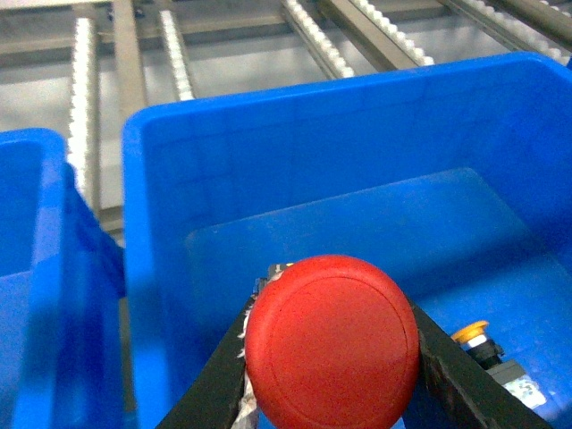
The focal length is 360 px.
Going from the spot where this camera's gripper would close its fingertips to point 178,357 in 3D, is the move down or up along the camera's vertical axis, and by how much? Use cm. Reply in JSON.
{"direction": "down", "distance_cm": 4.9}

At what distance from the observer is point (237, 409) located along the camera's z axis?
6.3 centimetres

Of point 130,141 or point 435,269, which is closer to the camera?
point 130,141

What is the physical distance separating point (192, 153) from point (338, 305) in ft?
0.899

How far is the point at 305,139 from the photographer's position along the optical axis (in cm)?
34.9

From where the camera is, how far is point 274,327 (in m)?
0.071

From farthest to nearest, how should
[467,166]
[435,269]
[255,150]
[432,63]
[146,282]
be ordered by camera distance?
[432,63], [467,166], [435,269], [255,150], [146,282]

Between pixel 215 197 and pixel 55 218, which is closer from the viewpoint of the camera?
pixel 55 218

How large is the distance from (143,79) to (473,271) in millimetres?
568

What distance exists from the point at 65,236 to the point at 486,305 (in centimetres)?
38.5

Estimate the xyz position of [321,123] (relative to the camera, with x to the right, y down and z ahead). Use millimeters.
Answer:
(26, -96, 339)

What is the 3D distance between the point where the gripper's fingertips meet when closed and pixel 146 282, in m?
0.132

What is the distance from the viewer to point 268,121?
0.318 meters

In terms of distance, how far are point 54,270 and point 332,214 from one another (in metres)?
0.294

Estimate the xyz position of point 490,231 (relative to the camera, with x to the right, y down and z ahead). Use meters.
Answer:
(0.238, 0.008, 0.434)

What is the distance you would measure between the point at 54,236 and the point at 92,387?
0.090 metres

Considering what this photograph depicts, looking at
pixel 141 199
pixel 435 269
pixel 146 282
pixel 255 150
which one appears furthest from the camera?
pixel 435 269

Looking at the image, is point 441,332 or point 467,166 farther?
point 467,166

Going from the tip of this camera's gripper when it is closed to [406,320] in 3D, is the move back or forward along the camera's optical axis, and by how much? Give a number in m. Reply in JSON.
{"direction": "back", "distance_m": 0.025}

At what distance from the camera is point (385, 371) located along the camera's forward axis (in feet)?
0.234

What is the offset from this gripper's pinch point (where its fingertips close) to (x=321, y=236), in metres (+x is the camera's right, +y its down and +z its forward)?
(0.023, -0.010, 0.311)

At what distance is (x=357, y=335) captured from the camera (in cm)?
7.2

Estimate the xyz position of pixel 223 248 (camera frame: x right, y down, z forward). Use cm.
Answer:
(-7.5, 2.5, 39.1)

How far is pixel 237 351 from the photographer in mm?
74

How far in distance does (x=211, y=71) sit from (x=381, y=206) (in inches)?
25.07

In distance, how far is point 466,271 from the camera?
0.402 m

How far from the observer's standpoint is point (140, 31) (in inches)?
29.77
